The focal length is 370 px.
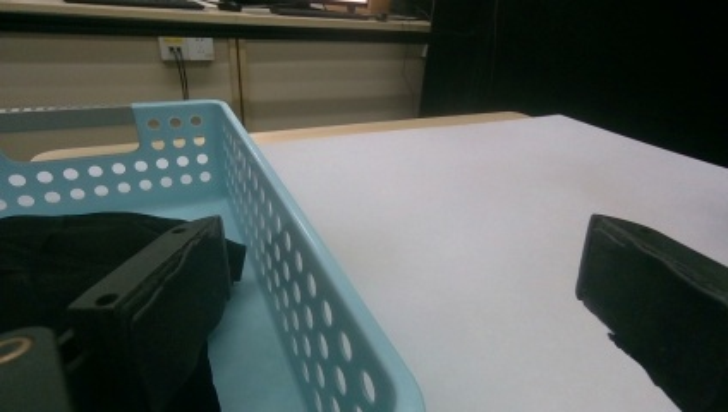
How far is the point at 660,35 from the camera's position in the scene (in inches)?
32.78

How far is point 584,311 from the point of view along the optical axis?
24.2cm

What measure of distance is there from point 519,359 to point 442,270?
0.079 m

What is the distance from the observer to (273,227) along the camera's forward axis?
0.182 metres

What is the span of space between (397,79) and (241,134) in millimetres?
1730

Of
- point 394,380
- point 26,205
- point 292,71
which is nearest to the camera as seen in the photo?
point 394,380

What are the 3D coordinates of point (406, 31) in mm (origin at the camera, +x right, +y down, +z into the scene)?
(158, -628, 1340)

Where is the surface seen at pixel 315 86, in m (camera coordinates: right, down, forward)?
(-0.206, -0.518, 1.621)

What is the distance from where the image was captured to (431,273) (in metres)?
0.261

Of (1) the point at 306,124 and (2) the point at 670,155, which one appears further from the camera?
(1) the point at 306,124

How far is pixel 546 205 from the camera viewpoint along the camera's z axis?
0.373m

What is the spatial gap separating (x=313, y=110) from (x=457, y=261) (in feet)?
4.921

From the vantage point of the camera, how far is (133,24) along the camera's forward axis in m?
1.098

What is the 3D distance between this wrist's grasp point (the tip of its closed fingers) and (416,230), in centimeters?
19.9

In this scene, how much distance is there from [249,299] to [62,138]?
134.8 centimetres

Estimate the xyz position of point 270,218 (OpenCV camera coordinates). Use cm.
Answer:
(-4.6, 0.7, 18.5)

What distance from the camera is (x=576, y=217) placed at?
354 millimetres

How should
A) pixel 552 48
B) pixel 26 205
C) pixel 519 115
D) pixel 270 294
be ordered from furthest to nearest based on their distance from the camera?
pixel 552 48 > pixel 519 115 > pixel 26 205 > pixel 270 294

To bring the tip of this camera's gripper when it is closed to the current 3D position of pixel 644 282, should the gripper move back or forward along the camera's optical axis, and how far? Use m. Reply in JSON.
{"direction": "back", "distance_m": 0.042}

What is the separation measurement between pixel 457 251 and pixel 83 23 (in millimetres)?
1269

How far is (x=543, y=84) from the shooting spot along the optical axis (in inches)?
47.39

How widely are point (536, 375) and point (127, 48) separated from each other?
1.422 metres

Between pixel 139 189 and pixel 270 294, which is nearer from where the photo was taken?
pixel 270 294

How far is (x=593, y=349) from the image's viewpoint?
8.46 inches

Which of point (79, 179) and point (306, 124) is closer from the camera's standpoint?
point (79, 179)

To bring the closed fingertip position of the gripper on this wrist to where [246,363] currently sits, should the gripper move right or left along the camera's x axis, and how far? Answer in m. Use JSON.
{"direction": "left", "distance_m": 0.069}

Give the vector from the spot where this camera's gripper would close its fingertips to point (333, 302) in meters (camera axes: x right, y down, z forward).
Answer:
(-0.020, 0.025, 0.009)
